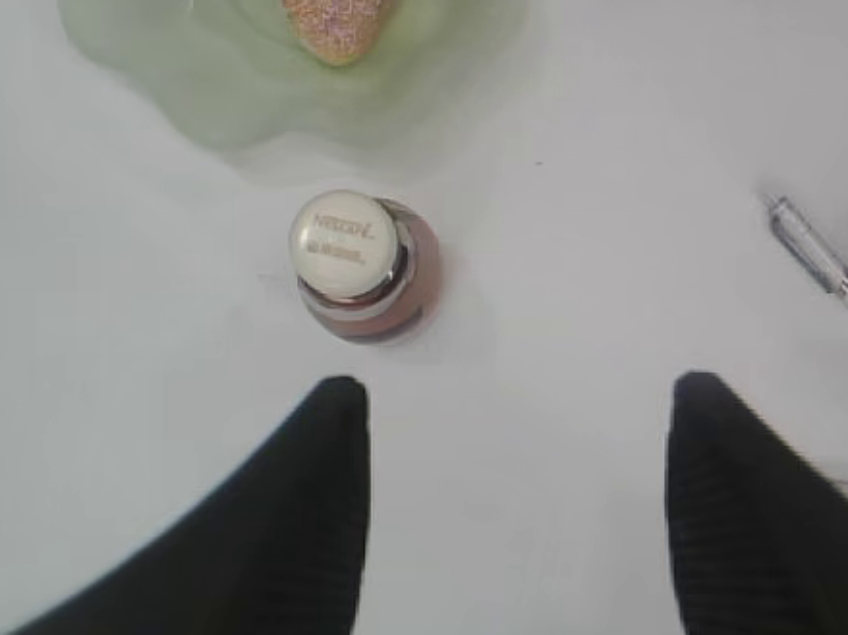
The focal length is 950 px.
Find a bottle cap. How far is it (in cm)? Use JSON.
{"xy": [344, 238], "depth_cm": 28.6}
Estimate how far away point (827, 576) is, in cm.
7.5
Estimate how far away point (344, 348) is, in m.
0.44
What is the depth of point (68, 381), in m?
0.44
